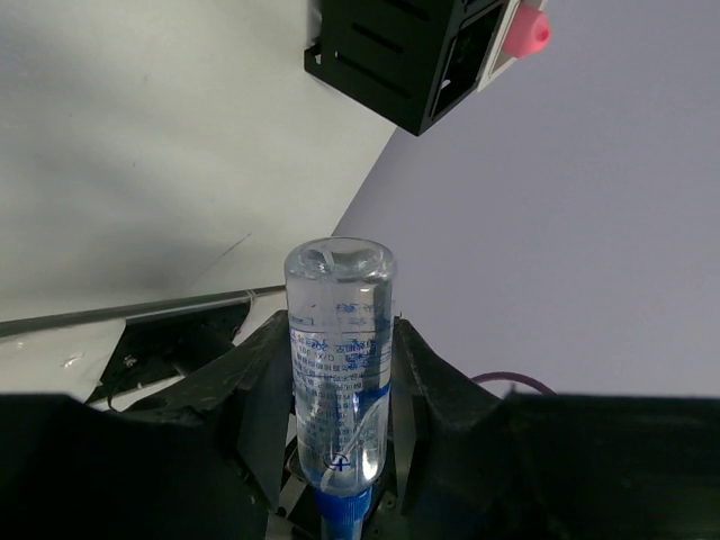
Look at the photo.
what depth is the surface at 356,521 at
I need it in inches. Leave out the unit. 7
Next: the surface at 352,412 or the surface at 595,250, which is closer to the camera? surface at 352,412
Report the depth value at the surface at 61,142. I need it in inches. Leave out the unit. 10
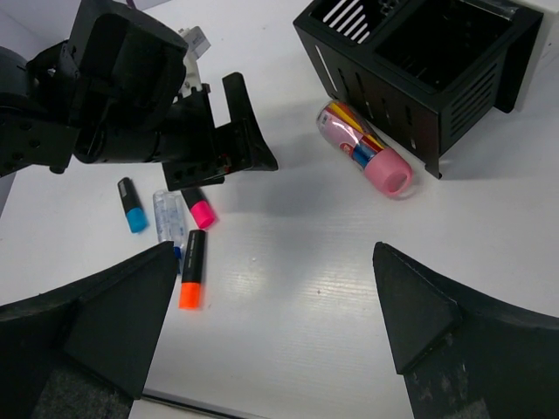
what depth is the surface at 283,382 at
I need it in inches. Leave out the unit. 14
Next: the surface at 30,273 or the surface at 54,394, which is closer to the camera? surface at 54,394
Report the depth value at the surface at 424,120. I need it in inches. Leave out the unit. 11
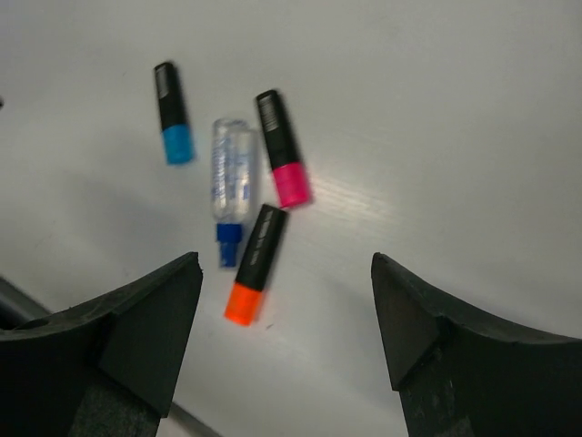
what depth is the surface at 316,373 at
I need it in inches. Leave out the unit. 11
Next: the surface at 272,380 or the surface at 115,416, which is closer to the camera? surface at 115,416
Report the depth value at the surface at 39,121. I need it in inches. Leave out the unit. 16
